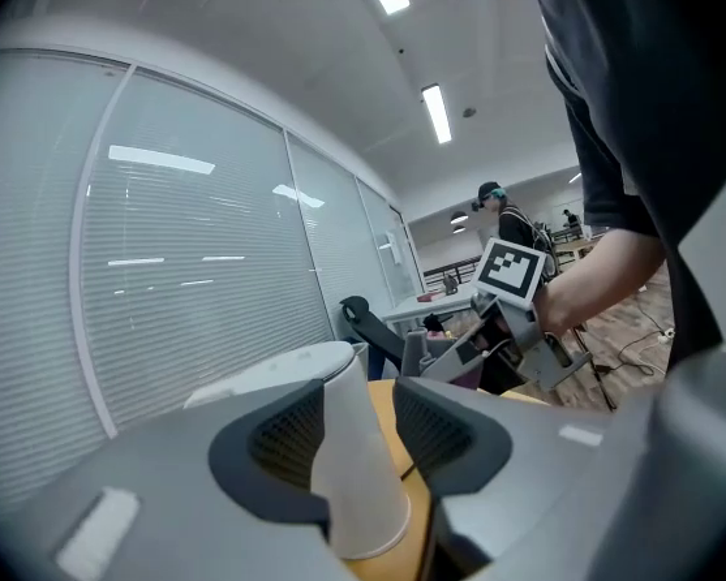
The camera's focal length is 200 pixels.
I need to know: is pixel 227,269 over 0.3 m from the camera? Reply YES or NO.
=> YES.
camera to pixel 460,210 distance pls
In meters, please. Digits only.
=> 3.64
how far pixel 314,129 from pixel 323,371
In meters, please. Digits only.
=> 2.19
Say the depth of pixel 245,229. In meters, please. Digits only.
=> 0.81
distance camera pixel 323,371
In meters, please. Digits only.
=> 0.16
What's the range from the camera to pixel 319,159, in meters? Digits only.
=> 1.50
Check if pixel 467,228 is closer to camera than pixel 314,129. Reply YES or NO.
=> NO.
